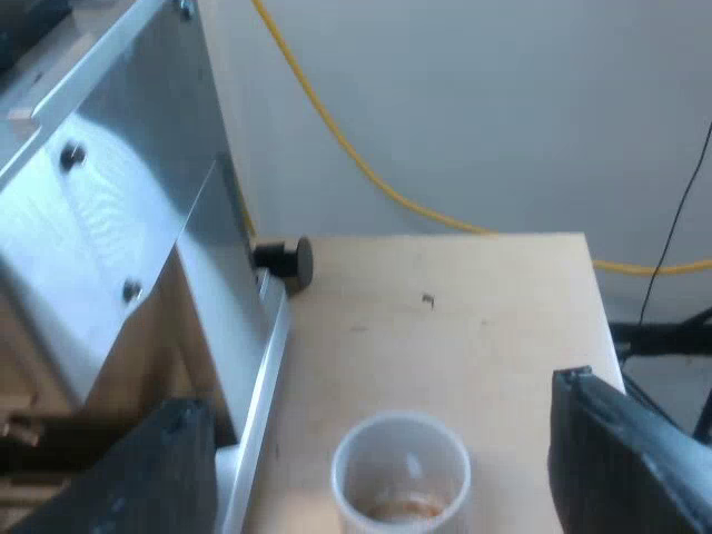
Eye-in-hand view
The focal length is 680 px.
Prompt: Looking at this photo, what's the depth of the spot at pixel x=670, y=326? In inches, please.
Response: 53.3 in.

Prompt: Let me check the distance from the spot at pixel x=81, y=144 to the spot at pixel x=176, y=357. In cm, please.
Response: 17.8 cm.

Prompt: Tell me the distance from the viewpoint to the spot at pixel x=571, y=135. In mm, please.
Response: 1111 mm.

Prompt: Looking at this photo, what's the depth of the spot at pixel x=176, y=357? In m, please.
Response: 0.422 m.

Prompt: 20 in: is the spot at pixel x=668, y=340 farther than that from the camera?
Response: Yes.

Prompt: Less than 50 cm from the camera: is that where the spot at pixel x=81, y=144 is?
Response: Yes.

